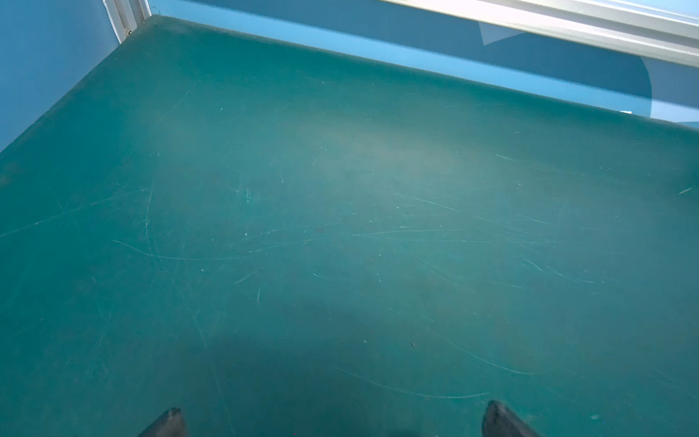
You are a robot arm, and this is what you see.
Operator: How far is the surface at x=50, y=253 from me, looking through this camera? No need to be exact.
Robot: Roughly 16 centimetres.
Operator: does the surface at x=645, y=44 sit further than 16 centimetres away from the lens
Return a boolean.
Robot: True
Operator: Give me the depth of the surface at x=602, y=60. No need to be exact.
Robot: Roughly 35 centimetres.
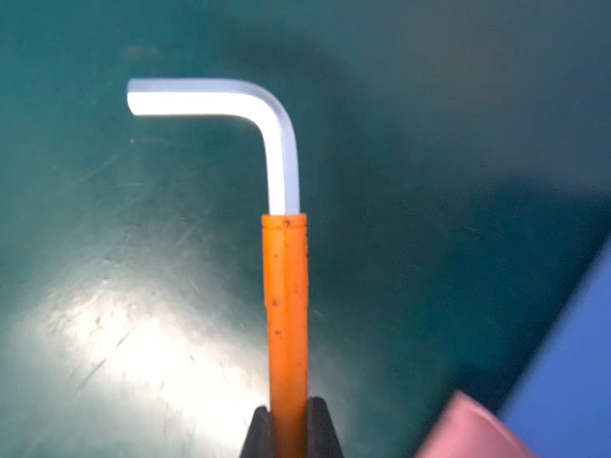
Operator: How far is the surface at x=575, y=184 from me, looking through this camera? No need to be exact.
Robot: Roughly 14 centimetres.
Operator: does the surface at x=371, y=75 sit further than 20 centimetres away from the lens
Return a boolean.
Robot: False
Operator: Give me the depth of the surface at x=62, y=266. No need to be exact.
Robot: Roughly 12 centimetres.
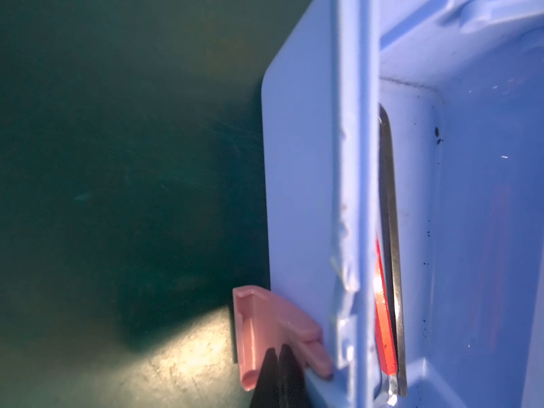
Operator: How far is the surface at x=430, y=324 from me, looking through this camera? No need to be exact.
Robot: Roughly 16 centimetres.
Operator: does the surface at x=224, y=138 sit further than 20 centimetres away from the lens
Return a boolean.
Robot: False
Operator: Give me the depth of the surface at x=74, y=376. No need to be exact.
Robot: Roughly 9 centimetres.
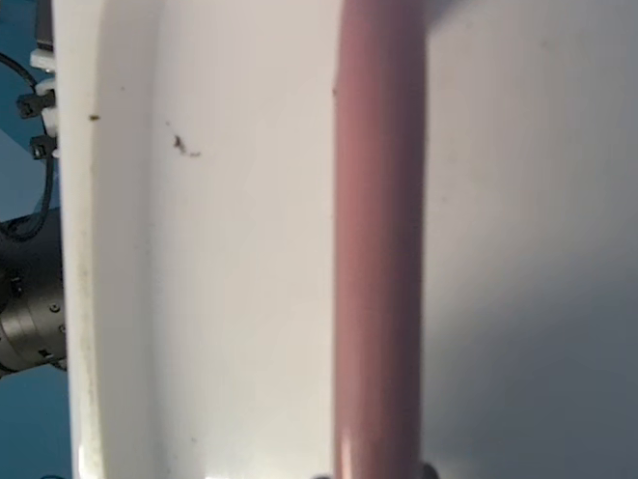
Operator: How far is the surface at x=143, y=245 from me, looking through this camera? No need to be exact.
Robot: Roughly 13 centimetres.
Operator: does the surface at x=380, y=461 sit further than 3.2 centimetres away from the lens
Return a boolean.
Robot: True
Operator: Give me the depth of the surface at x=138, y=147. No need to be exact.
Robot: Roughly 12 centimetres.
